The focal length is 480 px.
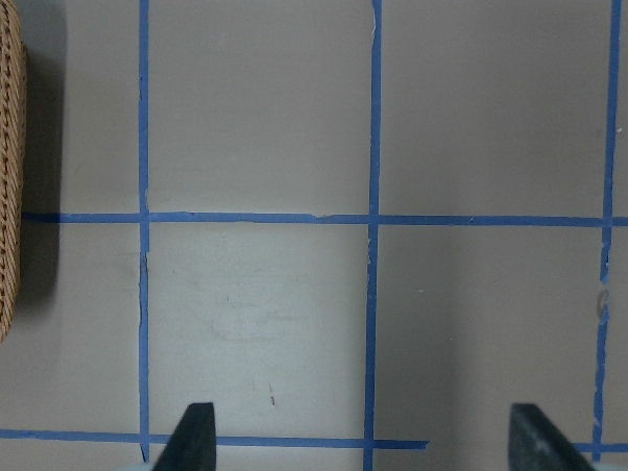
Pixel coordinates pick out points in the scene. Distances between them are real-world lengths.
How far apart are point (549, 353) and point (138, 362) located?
433mm

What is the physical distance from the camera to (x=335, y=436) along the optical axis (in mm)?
510

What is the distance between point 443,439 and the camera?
507 mm

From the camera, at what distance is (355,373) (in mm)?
507

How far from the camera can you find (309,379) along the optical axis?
509 millimetres

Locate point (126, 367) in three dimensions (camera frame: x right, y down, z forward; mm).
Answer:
(-199, 140, 515)

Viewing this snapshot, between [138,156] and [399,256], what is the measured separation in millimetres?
291

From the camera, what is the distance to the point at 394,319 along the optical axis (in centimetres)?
50.4

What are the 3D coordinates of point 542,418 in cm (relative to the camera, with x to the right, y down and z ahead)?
(6.2, 5.0, 13.0)

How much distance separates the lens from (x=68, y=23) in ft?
1.662

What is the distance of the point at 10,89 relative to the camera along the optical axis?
0.446 m

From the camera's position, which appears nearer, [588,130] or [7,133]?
[7,133]

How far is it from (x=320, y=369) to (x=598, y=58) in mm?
428

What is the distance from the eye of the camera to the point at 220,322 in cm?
51.1

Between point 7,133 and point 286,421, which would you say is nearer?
point 7,133

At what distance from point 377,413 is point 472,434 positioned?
0.103 metres

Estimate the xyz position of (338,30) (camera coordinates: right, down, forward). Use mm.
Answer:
(25, -210, 497)

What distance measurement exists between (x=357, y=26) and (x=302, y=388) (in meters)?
0.380

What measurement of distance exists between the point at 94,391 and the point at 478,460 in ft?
1.360

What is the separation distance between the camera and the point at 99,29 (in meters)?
0.505
